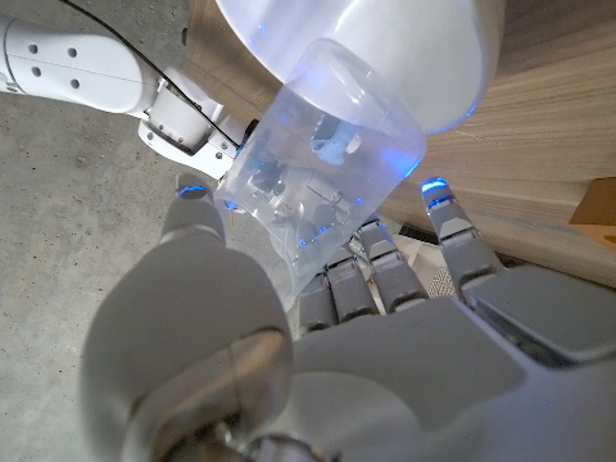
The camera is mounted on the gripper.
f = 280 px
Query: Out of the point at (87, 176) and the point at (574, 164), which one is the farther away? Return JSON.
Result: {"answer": "point at (87, 176)"}
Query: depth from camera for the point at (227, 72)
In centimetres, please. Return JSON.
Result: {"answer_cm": 45.4}
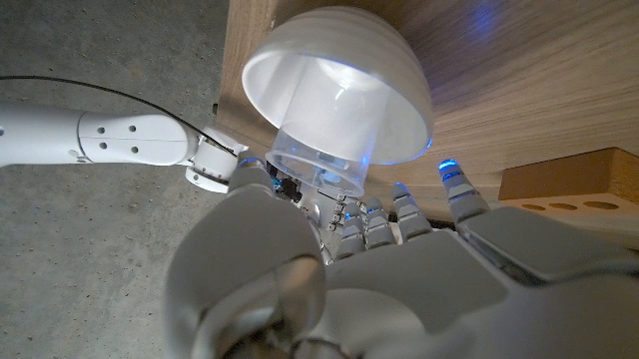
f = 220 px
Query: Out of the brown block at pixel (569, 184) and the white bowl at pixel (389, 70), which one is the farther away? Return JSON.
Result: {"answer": "brown block"}
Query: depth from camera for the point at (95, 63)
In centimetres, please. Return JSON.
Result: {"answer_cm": 58.8}
